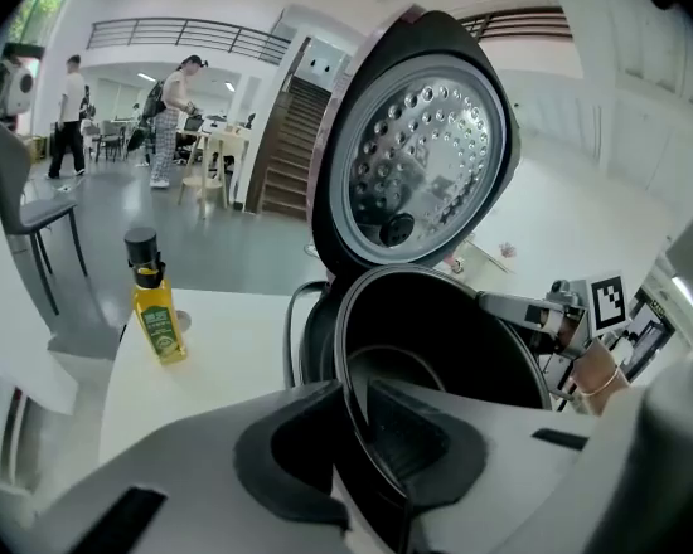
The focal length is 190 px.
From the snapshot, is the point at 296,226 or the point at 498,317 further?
the point at 296,226

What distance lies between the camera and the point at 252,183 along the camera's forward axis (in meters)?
1.80

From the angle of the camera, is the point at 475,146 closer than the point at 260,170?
Yes

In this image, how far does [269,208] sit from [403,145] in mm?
2301

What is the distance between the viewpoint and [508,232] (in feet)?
6.27

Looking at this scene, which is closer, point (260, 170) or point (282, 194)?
point (260, 170)

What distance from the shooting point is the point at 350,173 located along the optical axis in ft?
0.48

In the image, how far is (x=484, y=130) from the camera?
0.15 m

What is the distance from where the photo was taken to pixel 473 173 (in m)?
0.20

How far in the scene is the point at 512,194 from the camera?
6.106ft

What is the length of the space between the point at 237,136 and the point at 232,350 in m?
2.14

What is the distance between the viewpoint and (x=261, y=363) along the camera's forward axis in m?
0.29

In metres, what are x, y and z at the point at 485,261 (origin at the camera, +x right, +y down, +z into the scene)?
(1.551, -0.194, 1.836)

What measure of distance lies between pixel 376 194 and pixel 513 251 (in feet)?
7.70

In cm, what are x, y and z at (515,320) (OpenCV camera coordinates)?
(18.3, 4.5, 16.0)

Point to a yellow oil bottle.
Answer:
[154,314]

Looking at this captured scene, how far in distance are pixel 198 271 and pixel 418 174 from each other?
4.566 ft

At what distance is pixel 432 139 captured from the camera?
150 millimetres

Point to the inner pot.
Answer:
[454,345]
